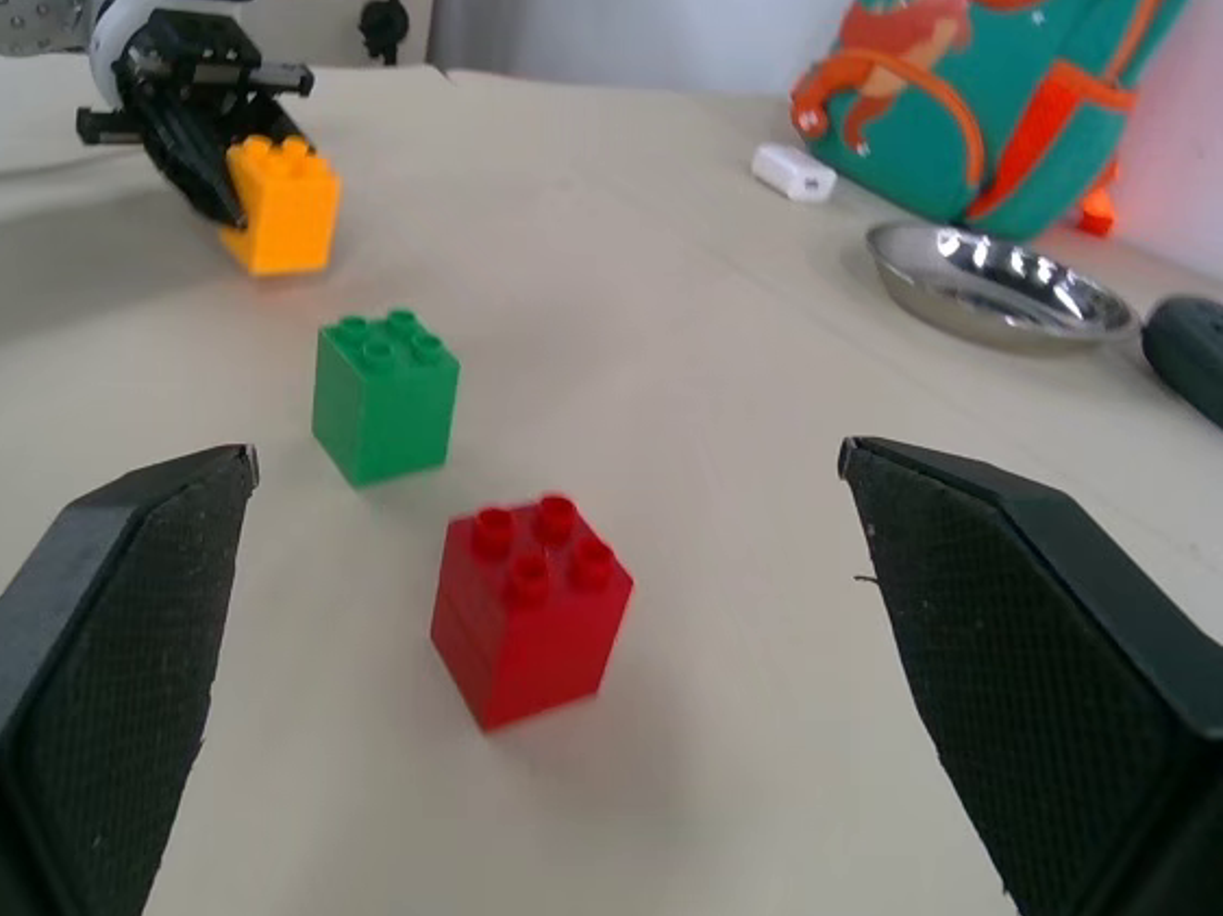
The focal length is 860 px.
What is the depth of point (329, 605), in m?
0.218
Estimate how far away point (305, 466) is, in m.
0.265
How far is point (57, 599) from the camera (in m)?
0.064
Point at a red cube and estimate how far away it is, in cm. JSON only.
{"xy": [534, 588], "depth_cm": 18.0}
